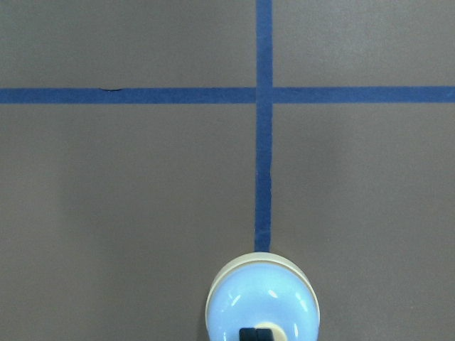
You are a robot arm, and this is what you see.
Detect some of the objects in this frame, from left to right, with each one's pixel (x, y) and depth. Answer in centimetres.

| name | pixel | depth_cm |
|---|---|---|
| blue tape | [190, 95] | 20.2 |
| light blue round object | [255, 290] | 17.2 |
| blue tape | [265, 115] | 19.9 |
| blue tape | [367, 94] | 19.5 |

